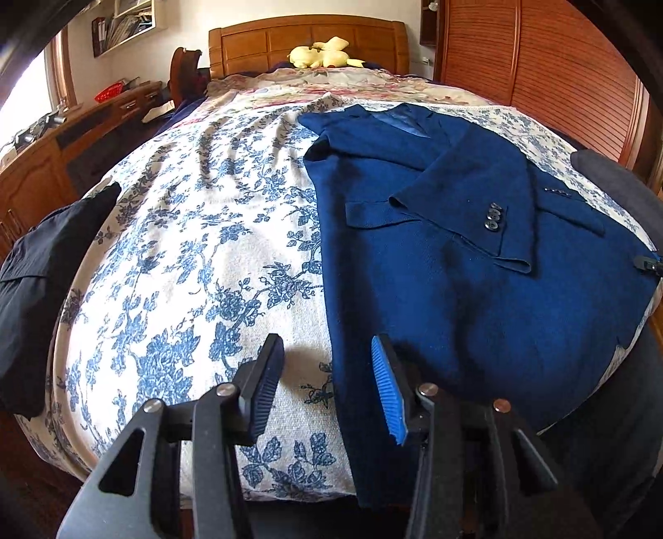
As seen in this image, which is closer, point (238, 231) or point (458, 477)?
point (458, 477)

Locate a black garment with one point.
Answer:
(37,265)

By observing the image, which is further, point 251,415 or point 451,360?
point 451,360

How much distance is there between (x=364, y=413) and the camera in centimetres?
10.0

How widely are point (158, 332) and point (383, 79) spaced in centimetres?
163.9

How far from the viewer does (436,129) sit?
45.2 cm

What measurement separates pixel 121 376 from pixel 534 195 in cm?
47.3

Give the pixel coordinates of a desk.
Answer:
(62, 149)

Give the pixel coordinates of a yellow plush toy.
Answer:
(323, 52)

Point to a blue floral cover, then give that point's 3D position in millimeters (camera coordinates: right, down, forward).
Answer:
[186,265], at (-116, -8, 183)

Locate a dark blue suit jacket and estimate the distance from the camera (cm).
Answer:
[464, 265], 16.4 cm

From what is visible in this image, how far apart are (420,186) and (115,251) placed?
1.091ft

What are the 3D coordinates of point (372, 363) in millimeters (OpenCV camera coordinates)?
(21, 42, 116)

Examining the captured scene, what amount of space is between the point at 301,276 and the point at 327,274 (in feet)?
0.08

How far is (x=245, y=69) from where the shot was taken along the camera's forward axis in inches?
49.59

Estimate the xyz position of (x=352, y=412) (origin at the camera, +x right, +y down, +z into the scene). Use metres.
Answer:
(0.010, 0.060, 0.100)

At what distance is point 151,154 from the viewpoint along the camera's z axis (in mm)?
408

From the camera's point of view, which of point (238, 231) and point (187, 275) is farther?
point (238, 231)

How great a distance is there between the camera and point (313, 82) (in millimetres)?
1127

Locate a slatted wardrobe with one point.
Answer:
(572, 70)

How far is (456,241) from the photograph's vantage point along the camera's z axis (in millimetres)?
180

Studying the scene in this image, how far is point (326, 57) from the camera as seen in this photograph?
118.6cm

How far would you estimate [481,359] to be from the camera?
0.12 metres
